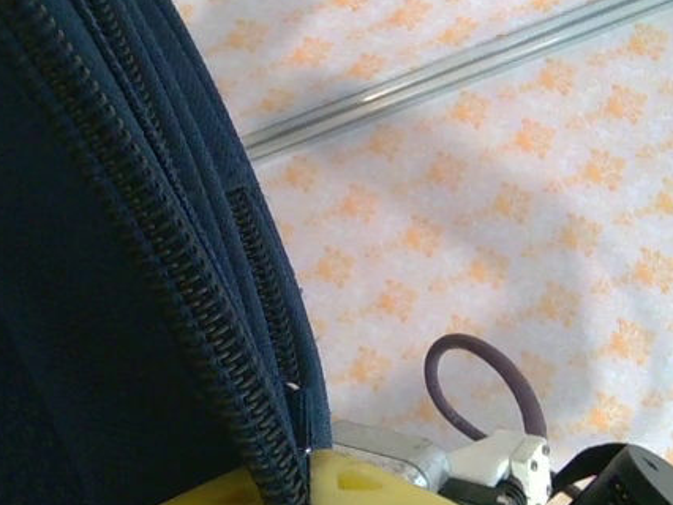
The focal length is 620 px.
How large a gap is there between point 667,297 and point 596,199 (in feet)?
0.47

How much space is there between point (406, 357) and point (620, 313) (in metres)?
0.26

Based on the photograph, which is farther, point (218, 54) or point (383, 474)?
point (218, 54)

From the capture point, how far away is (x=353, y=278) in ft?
2.70

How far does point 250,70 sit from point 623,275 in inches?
20.18

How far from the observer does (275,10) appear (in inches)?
25.67

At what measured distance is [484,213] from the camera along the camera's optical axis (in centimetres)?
81.7

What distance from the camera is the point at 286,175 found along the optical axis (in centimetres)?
87.4

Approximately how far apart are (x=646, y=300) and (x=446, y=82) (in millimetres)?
374

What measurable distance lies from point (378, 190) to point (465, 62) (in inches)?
8.15

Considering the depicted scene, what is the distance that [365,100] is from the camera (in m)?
0.86

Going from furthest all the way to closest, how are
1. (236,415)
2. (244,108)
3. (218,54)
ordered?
(244,108) > (218,54) > (236,415)

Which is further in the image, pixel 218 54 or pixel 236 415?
pixel 218 54

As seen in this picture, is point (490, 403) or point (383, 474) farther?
point (490, 403)

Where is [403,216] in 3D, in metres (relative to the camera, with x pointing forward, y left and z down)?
(0.834, -0.088, -0.047)

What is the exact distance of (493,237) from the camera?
808 millimetres

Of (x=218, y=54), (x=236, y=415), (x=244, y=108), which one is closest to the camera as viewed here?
(x=236, y=415)

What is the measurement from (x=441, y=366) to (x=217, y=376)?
739mm

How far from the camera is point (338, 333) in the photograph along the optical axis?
0.81m

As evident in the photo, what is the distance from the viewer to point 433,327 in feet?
2.60

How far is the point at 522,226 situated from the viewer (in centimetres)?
80.5

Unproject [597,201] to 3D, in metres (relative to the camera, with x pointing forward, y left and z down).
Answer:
(0.798, -0.327, -0.064)

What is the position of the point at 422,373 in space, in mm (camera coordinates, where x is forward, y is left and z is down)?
(779, -106, 150)
